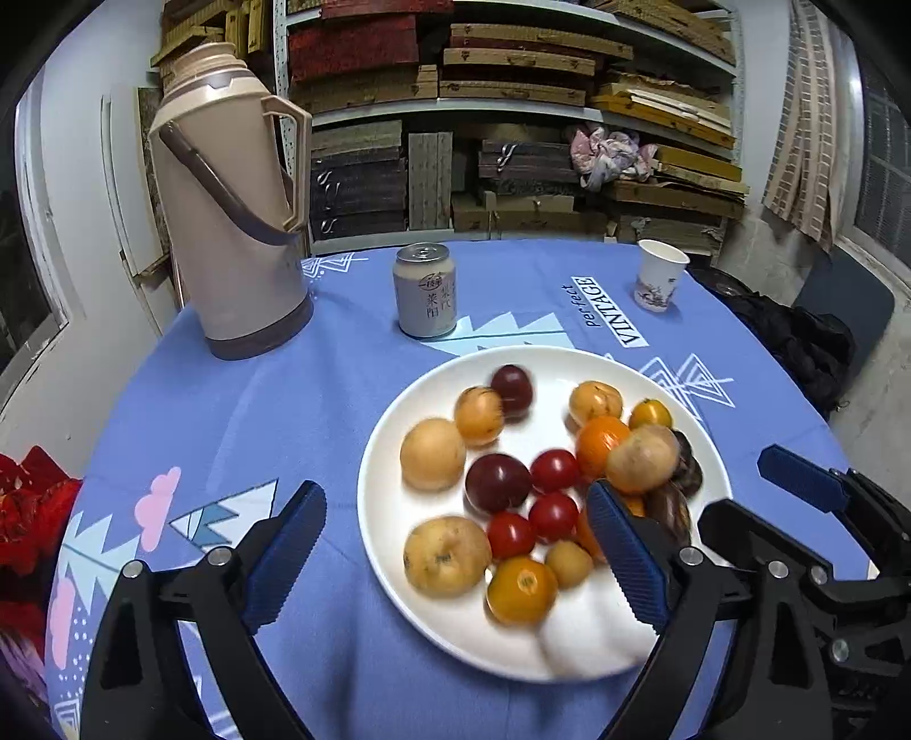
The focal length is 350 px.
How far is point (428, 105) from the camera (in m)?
0.914
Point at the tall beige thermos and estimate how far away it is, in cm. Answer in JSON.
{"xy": [228, 200], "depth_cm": 24.4}
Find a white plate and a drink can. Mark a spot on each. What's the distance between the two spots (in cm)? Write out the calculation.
White plate: at (570, 644), depth ≈ 14.8 cm
Drink can: at (426, 291), depth ≈ 33.4 cm
Gap across the image ≈ 25.4 cm
Depth gap = 33.4 - 14.8 = 18.6 cm
Distance = sqrt(gap across the image^2 + depth gap^2) = sqrt(25.4^2 + 18.6^2) = 31.5 cm
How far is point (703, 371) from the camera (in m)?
0.328
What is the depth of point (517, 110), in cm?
94.0
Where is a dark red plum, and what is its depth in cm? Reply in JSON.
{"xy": [513, 387], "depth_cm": 25.5}
